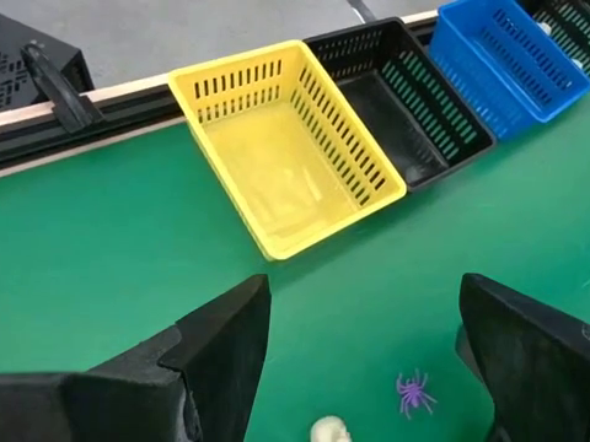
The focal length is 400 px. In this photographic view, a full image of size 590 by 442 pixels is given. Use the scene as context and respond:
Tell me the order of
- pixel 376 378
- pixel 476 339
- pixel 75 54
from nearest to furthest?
pixel 476 339
pixel 376 378
pixel 75 54

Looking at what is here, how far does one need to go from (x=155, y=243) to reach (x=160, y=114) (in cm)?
10.6

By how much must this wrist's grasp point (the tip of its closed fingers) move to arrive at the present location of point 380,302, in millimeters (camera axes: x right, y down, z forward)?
(46, 42, 191)

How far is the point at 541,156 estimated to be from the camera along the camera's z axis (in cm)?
41.6

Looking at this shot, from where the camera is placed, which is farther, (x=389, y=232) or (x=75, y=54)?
(x=75, y=54)

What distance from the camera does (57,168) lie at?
29.2cm

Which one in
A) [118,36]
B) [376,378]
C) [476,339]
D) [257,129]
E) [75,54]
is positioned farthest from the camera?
[118,36]

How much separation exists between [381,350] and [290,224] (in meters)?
0.116

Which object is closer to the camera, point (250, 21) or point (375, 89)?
point (375, 89)

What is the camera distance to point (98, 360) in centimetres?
24.5

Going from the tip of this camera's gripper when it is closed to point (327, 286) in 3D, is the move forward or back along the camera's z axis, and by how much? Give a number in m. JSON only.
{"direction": "forward", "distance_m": 0.189}

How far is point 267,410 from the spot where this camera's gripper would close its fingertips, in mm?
179

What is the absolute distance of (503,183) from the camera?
385 mm

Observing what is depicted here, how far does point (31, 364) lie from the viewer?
0.238 metres

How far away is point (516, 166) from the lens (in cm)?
40.1

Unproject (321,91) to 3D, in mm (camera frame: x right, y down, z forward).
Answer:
(21, -101, 311)

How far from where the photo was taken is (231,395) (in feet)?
0.254

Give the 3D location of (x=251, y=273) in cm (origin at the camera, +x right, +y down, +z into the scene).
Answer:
(-3.1, 3.8, 28.9)

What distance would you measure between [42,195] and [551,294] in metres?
0.414

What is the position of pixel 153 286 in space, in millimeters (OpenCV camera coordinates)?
(-93, 44, 271)

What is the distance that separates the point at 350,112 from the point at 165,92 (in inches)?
5.76

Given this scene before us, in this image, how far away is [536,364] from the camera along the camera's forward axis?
69 mm

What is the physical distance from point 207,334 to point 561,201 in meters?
0.439

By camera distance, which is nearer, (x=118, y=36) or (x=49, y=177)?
(x=49, y=177)

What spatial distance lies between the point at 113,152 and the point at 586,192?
1.532 feet

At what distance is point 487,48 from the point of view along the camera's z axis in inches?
18.11

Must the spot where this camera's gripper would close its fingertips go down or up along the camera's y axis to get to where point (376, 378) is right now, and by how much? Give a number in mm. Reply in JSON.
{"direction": "down", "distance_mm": 90}
